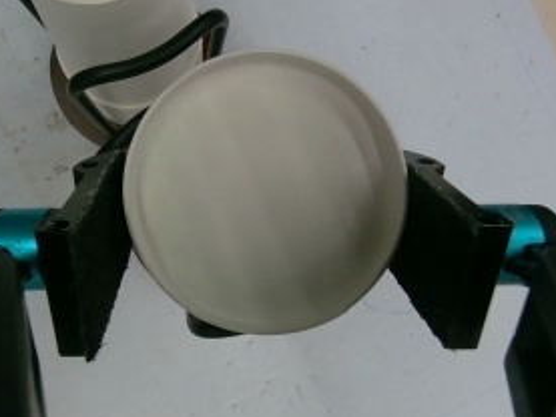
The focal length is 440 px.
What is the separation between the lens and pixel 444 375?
1.021 feet

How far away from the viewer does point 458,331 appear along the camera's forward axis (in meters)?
0.09

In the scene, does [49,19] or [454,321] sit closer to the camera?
[454,321]

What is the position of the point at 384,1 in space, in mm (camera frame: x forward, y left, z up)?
(305, -71, 141)

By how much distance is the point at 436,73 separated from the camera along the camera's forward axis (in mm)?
311

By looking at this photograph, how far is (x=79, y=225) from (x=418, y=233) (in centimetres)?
6.9

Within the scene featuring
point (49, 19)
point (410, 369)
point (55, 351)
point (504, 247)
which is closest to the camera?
point (504, 247)

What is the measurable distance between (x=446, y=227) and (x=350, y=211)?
0.02m

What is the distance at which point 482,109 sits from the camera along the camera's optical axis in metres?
0.32

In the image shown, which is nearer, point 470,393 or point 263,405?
point 263,405

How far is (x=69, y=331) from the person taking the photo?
76mm

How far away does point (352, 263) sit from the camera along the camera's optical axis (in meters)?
0.10

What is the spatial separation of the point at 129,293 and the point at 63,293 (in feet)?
0.68

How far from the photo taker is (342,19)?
0.30m

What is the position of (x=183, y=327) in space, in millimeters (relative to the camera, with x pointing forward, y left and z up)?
(276, 61, -77)

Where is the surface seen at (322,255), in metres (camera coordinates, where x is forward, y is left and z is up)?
(0.096, -0.009, -0.010)

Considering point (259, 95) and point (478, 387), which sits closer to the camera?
point (259, 95)

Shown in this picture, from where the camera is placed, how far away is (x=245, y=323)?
9.3cm

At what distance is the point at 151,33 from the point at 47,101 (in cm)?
14.7

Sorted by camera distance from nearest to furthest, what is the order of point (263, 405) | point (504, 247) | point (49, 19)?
point (504, 247) → point (49, 19) → point (263, 405)

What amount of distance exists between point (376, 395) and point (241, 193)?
0.25m

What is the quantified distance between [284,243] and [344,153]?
0.02m

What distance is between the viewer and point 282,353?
28.9cm
